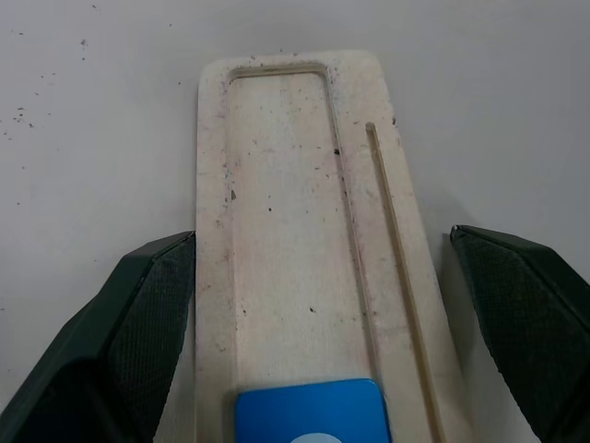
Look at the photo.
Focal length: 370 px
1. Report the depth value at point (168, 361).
3.0 in
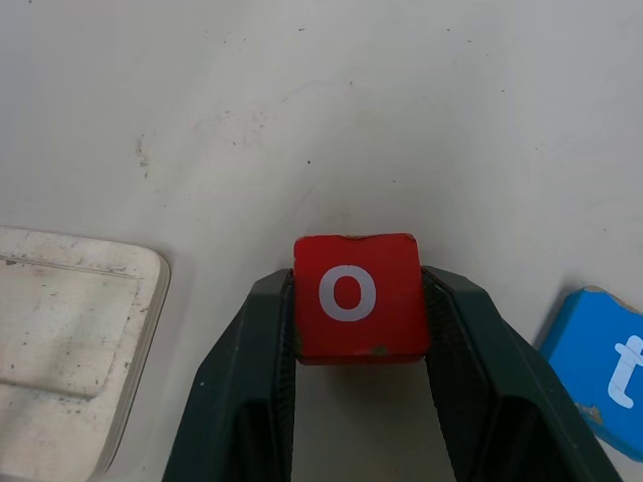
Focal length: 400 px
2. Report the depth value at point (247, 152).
5.0 in
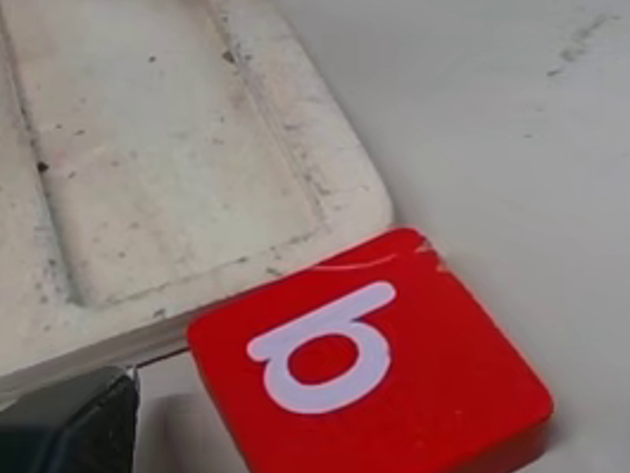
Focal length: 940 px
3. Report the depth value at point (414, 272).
4.3 in
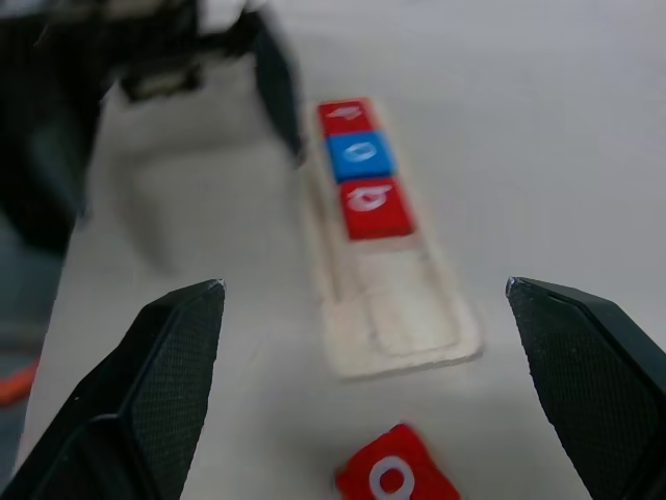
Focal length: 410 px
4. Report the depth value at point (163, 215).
7.6 in
